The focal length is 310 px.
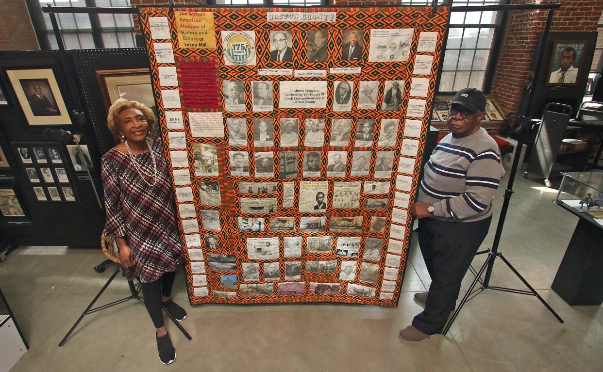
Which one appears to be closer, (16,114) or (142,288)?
(142,288)

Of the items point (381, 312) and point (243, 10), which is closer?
point (243, 10)

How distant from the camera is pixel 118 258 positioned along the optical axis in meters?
2.22

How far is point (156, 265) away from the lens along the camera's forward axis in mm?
2018

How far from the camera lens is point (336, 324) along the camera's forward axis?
7.75 ft

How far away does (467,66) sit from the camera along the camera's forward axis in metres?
6.07

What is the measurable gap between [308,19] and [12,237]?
3661 mm

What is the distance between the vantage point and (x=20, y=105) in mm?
2623

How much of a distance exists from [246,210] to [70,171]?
74.4 inches

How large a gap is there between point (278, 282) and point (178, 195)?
101cm

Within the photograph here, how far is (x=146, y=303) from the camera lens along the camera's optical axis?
6.89ft

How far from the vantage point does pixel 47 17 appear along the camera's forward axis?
16.3ft

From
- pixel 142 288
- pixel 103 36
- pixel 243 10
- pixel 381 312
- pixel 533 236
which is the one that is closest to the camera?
pixel 243 10

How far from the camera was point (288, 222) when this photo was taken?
2229 millimetres

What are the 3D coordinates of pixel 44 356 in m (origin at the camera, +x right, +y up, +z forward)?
(-1.73, -1.16, 2.11)

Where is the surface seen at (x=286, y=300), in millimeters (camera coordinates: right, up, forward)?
(-124, -926, 2518)

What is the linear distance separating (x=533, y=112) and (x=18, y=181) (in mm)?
7207

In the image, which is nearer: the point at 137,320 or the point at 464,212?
the point at 464,212

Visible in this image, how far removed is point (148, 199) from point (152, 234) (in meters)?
0.24

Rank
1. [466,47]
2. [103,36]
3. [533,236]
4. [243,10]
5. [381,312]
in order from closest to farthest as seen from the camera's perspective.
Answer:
[243,10] < [381,312] < [533,236] < [103,36] < [466,47]

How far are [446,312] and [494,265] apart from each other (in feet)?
4.16

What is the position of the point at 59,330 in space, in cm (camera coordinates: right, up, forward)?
(-179, -107, 231)

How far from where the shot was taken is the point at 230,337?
2.26m
